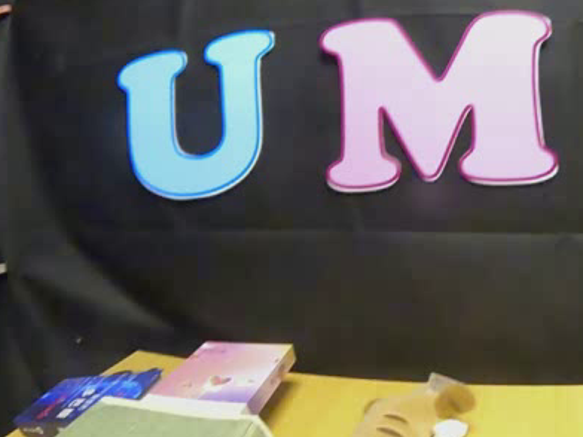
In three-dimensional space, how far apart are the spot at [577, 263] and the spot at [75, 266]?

107.1 centimetres

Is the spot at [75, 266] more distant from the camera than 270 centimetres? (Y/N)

N

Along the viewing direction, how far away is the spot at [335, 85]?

77.9 centimetres

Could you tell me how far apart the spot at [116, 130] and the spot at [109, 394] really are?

57.8 centimetres

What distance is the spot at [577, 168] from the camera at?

65.4 centimetres

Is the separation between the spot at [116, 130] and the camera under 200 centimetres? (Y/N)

Y

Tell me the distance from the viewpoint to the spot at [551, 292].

69.3 centimetres

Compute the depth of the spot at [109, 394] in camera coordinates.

68.6 centimetres

